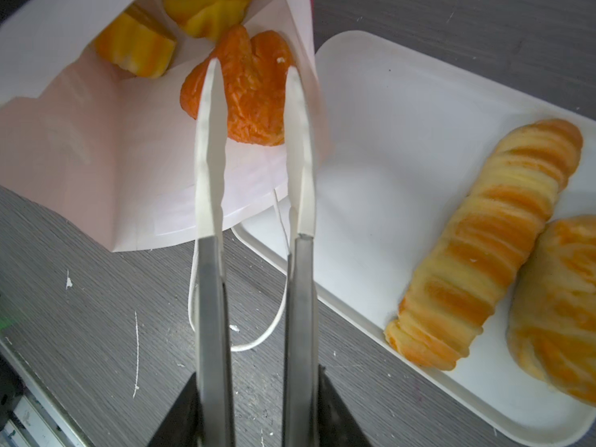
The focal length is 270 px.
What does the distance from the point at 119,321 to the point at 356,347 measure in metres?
0.24

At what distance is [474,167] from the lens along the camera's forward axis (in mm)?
254

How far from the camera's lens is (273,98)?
20.0 cm

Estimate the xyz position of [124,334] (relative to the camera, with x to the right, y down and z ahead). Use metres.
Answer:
(-0.185, 0.110, 0.261)

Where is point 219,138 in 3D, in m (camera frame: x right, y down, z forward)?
(-0.034, -0.034, 0.112)

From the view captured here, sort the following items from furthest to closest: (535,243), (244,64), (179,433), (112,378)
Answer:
(112,378)
(535,243)
(244,64)
(179,433)

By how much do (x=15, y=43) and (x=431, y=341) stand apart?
0.900ft

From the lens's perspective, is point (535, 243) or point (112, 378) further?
point (112, 378)

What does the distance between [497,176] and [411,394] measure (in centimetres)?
17.3

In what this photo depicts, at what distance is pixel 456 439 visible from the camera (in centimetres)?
22.4

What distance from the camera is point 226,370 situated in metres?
0.07

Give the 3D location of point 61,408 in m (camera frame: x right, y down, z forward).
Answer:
(-0.256, 0.189, 0.256)

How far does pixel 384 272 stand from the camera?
0.808 feet

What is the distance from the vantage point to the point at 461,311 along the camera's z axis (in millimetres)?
208

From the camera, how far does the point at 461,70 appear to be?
258 mm

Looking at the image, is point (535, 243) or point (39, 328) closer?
point (535, 243)

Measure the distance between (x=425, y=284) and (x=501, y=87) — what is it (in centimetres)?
16.6

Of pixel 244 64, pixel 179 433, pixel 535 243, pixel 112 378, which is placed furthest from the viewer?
pixel 112 378

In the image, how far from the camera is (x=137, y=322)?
0.860ft

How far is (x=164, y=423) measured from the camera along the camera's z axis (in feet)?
0.21

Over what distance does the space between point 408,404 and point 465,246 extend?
0.413 feet

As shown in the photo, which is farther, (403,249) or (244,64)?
(403,249)

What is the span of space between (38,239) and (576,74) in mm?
561
